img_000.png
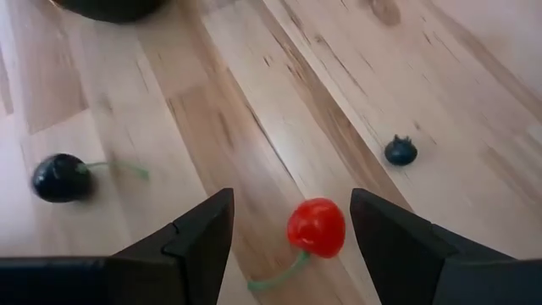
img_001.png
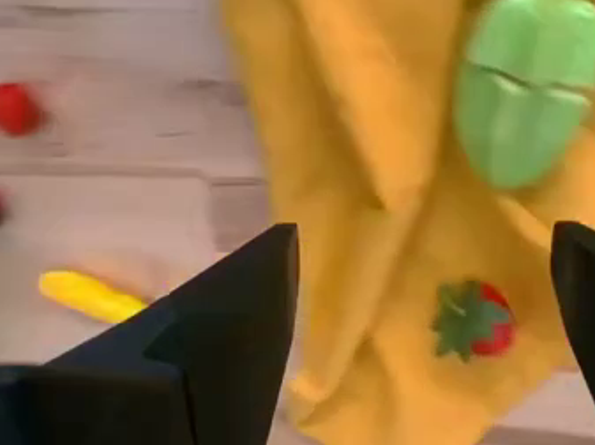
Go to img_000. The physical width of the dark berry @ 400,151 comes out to 1.5 cm.
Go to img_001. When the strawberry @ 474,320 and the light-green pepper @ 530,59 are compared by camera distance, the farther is the strawberry.
